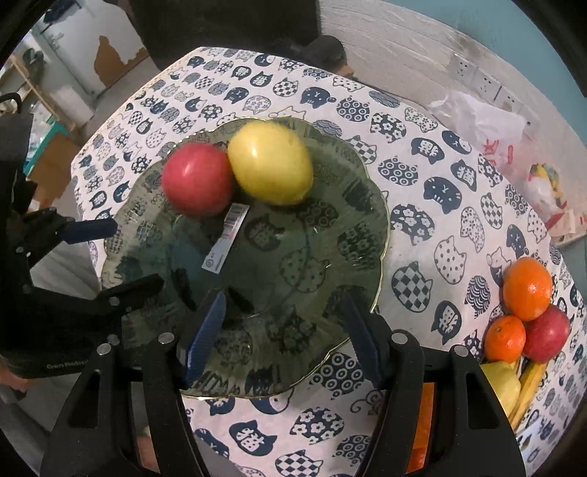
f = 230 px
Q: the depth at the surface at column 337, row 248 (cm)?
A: 18.3 cm.
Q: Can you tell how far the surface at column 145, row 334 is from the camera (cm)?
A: 17.0 cm.
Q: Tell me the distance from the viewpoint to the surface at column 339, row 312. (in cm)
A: 15.5 cm.
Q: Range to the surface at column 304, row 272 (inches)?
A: 7.2 in.
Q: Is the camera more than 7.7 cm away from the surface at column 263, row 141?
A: Yes.
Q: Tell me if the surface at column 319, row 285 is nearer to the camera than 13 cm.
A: No.
